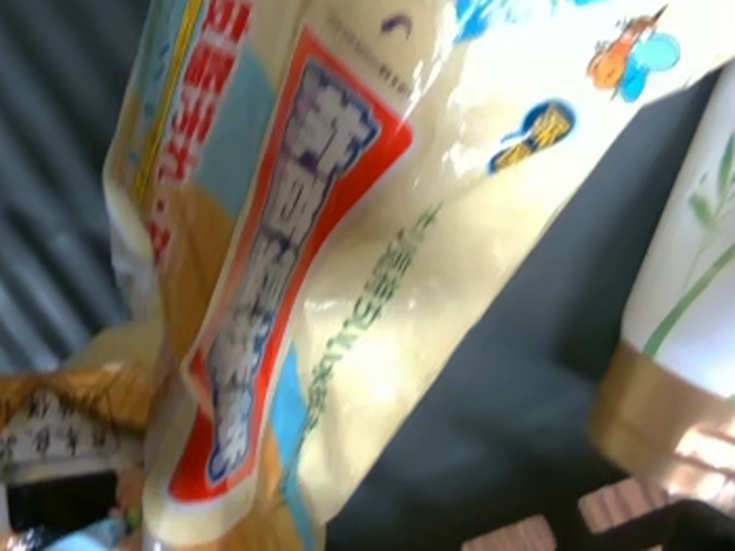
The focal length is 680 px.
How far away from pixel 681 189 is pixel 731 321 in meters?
0.04

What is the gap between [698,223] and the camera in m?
0.16

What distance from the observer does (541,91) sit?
0.13 metres

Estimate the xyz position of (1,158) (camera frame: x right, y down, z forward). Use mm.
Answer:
(-95, -30, 169)

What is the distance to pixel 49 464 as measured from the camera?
0.12 metres

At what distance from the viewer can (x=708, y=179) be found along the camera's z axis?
0.16 metres

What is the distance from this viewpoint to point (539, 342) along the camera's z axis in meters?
0.20

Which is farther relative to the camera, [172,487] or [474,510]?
[474,510]

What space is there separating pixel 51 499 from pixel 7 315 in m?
0.09

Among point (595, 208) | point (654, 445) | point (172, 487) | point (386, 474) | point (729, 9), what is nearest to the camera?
point (172, 487)

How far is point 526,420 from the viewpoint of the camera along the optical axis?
0.685ft

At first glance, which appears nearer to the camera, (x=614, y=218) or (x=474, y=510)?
(x=614, y=218)

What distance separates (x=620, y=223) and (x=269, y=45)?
0.12m

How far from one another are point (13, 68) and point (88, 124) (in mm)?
22

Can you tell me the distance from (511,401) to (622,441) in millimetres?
45

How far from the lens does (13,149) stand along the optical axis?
169 mm

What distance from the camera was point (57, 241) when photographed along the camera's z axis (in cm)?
18.0

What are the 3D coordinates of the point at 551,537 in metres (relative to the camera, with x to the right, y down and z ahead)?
(0.052, 0.075, 0.196)

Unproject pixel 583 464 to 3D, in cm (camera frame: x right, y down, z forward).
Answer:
(6.5, 5.7, 20.9)

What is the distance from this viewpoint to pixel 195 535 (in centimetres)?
11.0

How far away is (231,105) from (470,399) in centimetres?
12.5

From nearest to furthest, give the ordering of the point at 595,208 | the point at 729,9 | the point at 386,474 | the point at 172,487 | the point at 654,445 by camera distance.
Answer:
the point at 172,487 < the point at 729,9 < the point at 654,445 < the point at 595,208 < the point at 386,474

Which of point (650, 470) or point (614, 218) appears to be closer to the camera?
point (650, 470)
